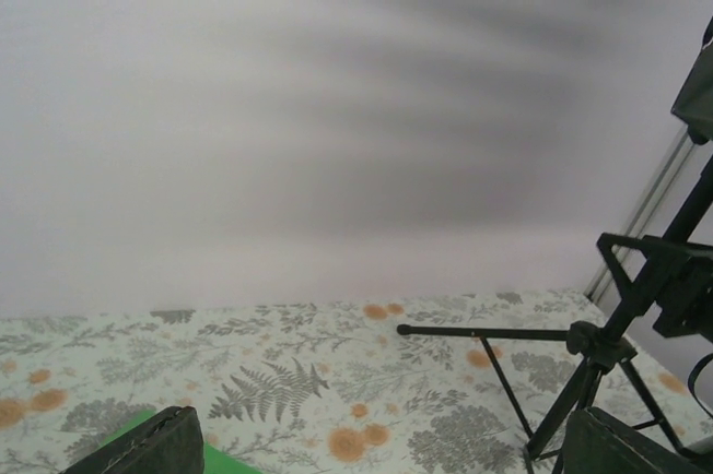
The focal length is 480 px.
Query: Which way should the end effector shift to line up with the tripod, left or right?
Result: Right
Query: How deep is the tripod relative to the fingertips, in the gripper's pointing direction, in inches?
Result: Around 12.3 inches
